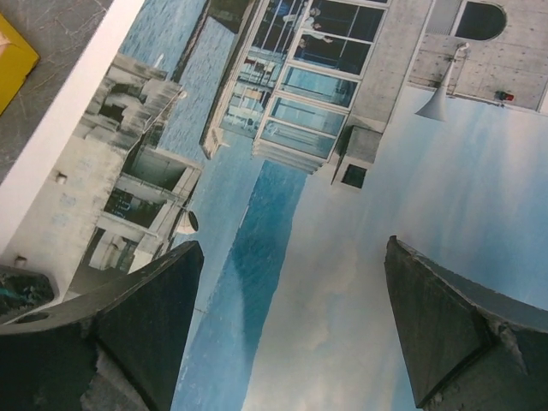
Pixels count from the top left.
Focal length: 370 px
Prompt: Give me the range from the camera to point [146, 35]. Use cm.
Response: 21.3

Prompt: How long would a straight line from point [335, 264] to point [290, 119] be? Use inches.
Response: 2.8

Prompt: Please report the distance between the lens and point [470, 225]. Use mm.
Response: 143

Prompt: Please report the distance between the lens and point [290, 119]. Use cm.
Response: 17.8

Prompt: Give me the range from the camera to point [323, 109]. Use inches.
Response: 6.8

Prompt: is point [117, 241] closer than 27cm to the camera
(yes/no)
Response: yes

